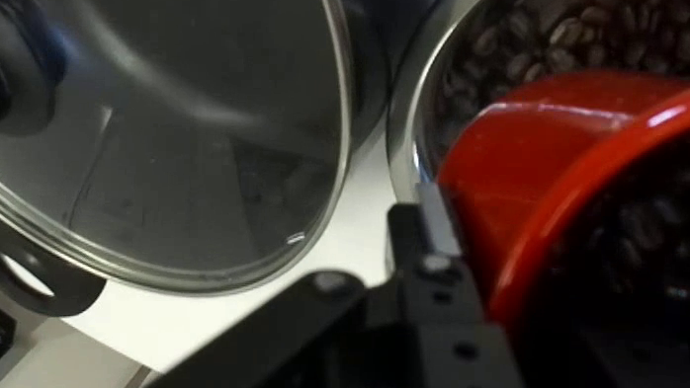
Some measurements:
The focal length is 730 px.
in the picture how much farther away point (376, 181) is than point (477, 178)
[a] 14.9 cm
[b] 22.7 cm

[b] 22.7 cm

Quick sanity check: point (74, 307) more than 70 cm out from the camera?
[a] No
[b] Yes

[a] No

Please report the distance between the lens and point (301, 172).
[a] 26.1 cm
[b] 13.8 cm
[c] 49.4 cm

[a] 26.1 cm

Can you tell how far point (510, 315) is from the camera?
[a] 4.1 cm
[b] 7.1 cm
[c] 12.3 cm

[c] 12.3 cm

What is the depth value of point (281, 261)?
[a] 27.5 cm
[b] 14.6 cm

[a] 27.5 cm

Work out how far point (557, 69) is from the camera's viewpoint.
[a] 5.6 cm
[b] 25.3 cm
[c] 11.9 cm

[b] 25.3 cm

